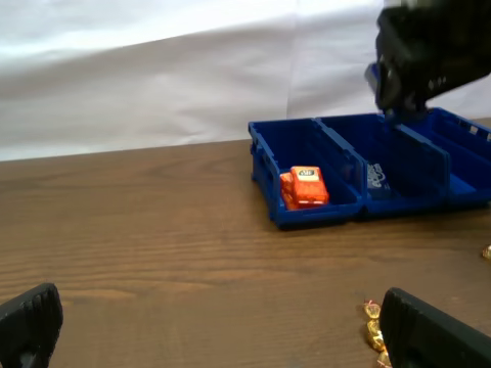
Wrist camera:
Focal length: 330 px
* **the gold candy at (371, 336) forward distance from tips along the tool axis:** 12.1 cm
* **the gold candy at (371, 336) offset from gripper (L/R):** Right: 12.0 cm
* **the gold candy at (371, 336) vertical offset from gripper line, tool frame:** Down: 15.5 cm
